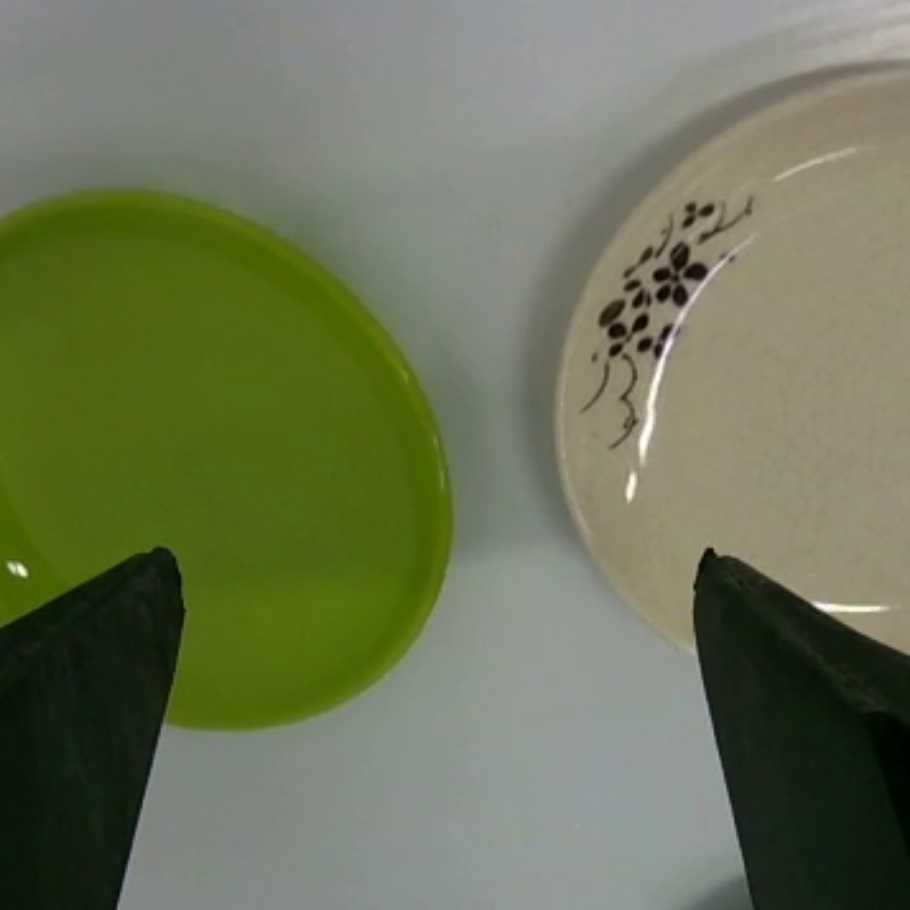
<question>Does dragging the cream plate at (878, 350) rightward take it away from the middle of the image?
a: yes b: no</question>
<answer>a</answer>
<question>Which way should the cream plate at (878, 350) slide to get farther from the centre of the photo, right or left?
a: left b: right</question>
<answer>b</answer>
